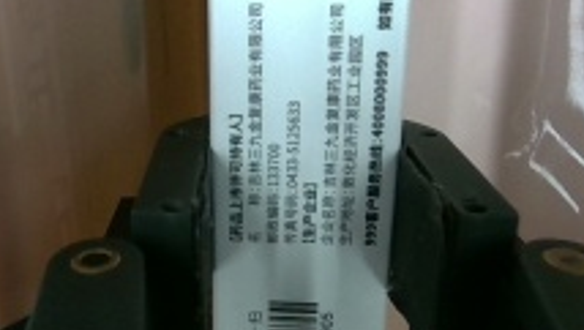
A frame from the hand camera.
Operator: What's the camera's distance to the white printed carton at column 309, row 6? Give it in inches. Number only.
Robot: 2.9
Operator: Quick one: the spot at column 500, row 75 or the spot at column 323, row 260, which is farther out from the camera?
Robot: spot at column 500, row 75
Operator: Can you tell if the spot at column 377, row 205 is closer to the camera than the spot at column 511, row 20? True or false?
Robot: true
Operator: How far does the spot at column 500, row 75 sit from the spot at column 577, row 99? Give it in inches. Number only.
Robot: 0.9
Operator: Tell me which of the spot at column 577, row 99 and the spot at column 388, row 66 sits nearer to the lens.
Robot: spot at column 388, row 66
